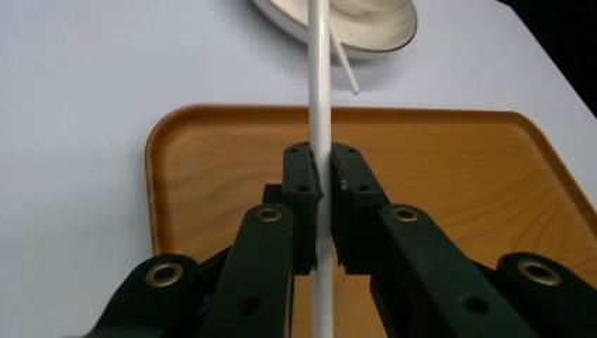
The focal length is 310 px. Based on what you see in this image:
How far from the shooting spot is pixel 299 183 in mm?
83

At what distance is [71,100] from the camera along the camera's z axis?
0.155 meters

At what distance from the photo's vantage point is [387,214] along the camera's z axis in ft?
0.240

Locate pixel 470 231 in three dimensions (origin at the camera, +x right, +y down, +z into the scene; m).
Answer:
(0.129, 0.047, 0.228)

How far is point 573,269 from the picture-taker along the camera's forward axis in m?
0.257

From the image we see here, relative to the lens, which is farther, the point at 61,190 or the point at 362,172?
the point at 61,190

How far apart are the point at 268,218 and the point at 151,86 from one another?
0.145 meters

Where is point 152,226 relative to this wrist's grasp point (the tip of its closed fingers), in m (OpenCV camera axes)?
(-0.074, 0.023, 0.022)

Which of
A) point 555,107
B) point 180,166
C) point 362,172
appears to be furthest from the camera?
point 555,107

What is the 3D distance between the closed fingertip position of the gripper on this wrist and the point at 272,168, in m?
0.075

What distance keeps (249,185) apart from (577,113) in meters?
0.498

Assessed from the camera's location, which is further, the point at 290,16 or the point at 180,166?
the point at 290,16

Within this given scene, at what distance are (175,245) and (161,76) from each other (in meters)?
0.103

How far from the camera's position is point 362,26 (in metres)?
0.286

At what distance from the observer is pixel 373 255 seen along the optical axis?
0.260 ft

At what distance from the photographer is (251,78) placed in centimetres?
21.2

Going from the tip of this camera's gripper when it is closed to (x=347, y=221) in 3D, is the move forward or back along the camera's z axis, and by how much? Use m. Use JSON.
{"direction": "back", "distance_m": 0.031}

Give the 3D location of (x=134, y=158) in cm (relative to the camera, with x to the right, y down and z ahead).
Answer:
(-8.4, -0.6, 15.6)

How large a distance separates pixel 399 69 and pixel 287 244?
0.897ft

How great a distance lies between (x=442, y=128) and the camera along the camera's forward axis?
0.891 ft

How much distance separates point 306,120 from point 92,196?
12.9cm

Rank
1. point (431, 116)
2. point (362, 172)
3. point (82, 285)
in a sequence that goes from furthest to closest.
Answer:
point (431, 116), point (82, 285), point (362, 172)

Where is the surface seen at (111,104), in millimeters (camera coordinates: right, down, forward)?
(-100, -35, 163)

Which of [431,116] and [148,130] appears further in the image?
[431,116]

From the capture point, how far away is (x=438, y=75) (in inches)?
12.55

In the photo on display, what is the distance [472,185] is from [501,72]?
22.4 cm

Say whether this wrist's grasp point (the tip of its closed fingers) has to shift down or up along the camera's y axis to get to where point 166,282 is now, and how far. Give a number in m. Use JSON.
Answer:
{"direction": "down", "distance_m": 0.019}
